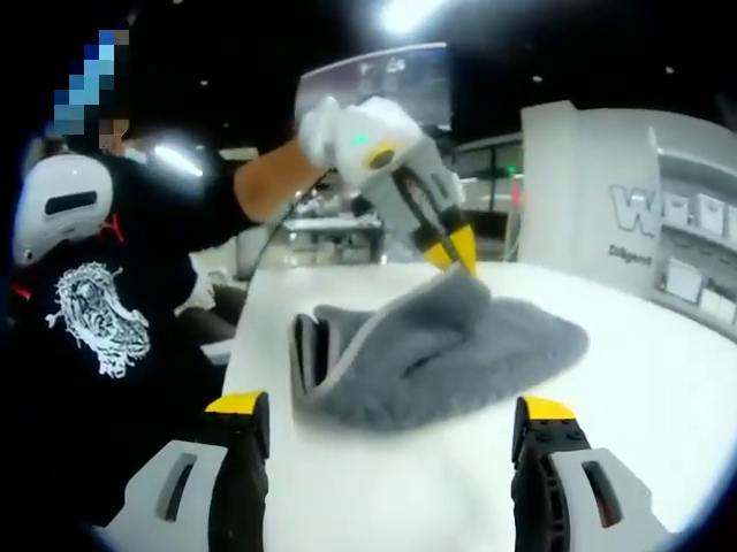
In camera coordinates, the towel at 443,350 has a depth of 8.6 inches.
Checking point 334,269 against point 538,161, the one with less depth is point 334,269.
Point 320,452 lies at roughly 4.9 inches from the camera.
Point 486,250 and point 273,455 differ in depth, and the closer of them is point 273,455.
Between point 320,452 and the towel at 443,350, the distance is 5.6 inches.
